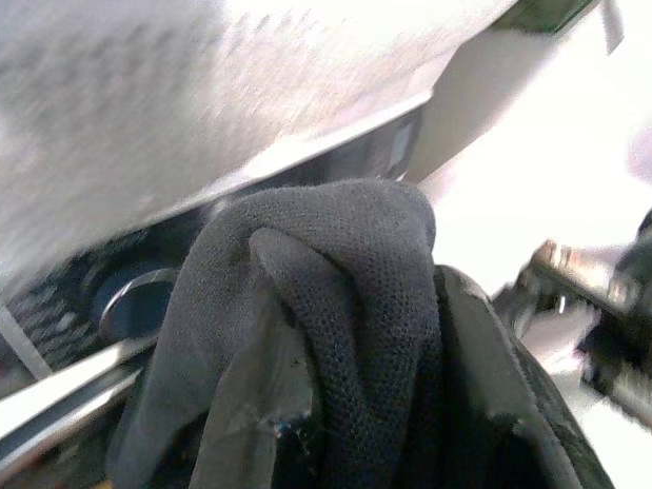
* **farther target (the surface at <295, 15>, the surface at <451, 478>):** the surface at <295, 15>
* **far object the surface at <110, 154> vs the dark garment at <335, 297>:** the surface at <110, 154>
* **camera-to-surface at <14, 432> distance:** 0.263 metres
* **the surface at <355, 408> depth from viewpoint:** 0.063 metres
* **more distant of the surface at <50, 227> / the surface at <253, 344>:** the surface at <50, 227>
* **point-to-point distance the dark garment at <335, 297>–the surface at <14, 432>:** 0.294 metres
